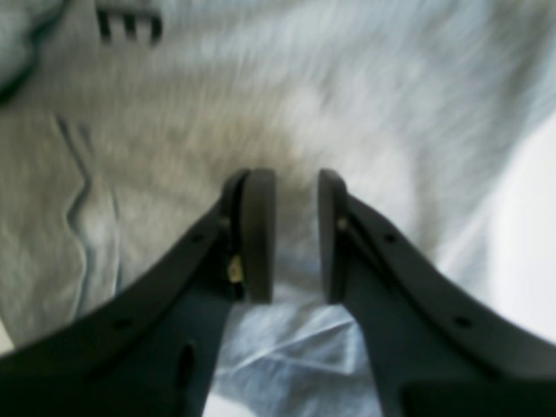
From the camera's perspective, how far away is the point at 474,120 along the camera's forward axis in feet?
0.463

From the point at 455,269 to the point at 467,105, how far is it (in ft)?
0.249

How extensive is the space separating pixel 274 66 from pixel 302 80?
1.6 cm

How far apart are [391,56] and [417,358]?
139 millimetres

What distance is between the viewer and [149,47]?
0.160 m

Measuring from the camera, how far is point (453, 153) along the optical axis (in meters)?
0.140

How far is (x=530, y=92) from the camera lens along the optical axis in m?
0.138

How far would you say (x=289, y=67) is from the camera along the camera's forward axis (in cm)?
15.5

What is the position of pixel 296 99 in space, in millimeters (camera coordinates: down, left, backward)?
(-52, -9, -152)

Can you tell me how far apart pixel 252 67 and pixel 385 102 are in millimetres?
67

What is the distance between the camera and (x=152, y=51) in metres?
0.159

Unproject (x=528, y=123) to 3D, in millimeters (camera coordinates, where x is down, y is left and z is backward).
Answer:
(-39, -115, -139)

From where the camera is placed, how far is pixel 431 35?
148mm

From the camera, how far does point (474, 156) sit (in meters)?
0.139

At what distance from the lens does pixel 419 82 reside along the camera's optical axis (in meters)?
0.147

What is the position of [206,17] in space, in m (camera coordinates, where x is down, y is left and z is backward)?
(-0.095, 0.035, -0.159)

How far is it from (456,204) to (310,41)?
4.08 inches

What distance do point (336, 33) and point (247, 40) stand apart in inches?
1.74
